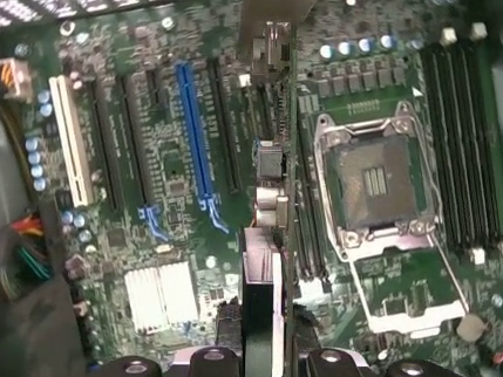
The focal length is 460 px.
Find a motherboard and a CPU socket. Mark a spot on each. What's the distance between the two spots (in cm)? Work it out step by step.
Motherboard: pixel (147, 118), depth ≈ 31.3 cm
CPU socket: pixel (374, 172), depth ≈ 31.7 cm
Offset in the image plane ≈ 16.0 cm
Depth offset = 31.7 - 31.3 = 0.4 cm
Total distance = √(offset in the image plane² + depth offset²) = √(16.0² + 0.4²) = 16.0 cm
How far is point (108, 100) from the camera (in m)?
0.31
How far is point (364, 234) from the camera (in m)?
0.32
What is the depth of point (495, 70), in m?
0.31
